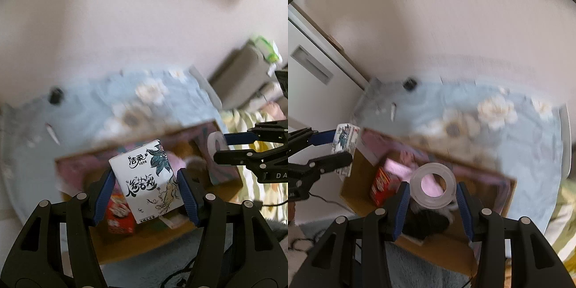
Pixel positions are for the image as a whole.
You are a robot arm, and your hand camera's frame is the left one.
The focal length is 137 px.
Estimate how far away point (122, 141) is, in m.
0.309
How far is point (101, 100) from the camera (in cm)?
33.3
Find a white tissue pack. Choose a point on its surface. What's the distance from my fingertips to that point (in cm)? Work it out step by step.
Where the fingertips would meet: at (145, 180), depth ≈ 13.1 cm
White tissue pack: at (146, 179), depth ≈ 11.0 cm
Ahead = object depth - fingertip depth = 11.0 - 13.1 = -2.1 cm
Right of the fingertips ≈ 0.1 cm
Down from the fingertips ≈ -0.6 cm
Distance = √(ahead² + right² + down²) = √((-2.1)² + 0.1² + (-0.6)²) = 2.2 cm
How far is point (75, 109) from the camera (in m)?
0.309
